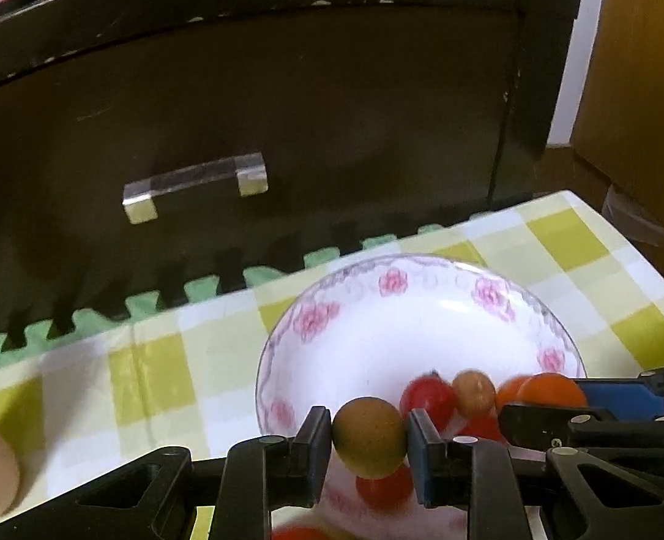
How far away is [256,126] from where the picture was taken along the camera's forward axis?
0.894 ft

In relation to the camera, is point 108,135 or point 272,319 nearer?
point 108,135

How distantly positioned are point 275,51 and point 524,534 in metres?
0.258

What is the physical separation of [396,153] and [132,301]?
0.220 meters

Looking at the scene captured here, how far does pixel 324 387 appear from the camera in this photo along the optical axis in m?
0.258

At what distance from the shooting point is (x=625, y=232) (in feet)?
2.508

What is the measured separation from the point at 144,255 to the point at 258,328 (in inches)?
3.86

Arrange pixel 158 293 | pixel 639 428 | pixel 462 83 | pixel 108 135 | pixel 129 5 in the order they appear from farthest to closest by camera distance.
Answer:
pixel 158 293 → pixel 462 83 → pixel 108 135 → pixel 129 5 → pixel 639 428

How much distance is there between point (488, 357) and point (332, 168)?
0.162 m

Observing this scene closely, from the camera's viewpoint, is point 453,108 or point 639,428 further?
point 453,108

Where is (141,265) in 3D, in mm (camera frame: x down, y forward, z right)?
(-5, 310, -138)

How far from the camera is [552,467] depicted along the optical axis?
81 millimetres

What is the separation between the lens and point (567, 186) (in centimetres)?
91.9

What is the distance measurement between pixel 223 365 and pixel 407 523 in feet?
0.493

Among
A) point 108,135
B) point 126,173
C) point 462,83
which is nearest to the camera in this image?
point 108,135

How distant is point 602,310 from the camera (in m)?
0.297

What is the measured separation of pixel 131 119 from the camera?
0.796ft

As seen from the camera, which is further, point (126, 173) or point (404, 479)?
point (126, 173)

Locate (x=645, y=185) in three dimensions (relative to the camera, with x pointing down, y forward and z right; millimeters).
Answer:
(-171, 687, 568)

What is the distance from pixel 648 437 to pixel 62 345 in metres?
0.346

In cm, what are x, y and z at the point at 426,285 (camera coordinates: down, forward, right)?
(0.9, 29.5, 6.1)

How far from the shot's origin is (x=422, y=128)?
1.006ft

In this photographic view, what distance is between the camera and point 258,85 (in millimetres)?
255
